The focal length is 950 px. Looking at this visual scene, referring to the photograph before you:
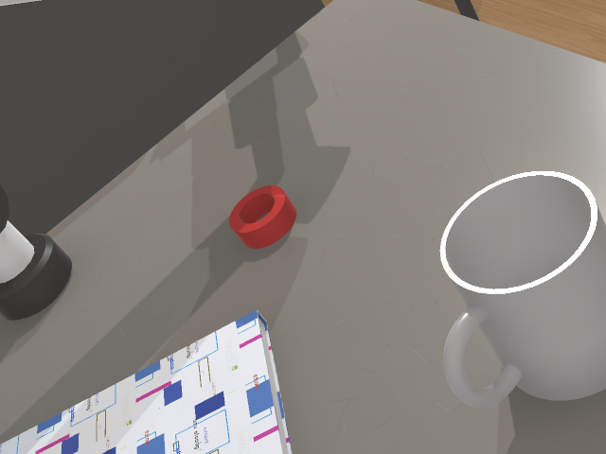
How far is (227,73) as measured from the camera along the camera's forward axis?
1.133m

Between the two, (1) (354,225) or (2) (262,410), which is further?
(1) (354,225)

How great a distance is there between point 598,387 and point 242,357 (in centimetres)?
24.2

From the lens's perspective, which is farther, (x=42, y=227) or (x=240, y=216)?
(x=42, y=227)

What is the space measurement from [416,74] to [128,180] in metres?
0.300

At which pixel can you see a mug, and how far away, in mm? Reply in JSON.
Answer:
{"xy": [551, 315], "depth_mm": 463}

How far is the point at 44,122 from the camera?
105.3cm

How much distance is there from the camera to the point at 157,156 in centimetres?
92.4

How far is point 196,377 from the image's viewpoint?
2.127 feet

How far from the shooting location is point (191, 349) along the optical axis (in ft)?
2.204

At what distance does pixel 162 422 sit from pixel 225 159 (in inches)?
11.63

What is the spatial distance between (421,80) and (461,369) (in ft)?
1.224

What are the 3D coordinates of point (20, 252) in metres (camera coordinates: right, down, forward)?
(-0.240, 0.021, 0.820)

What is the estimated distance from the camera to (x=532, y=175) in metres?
0.503

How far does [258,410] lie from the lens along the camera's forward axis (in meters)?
0.597

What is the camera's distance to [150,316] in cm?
74.9

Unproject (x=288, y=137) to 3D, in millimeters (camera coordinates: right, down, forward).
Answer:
(-13, -78, 833)
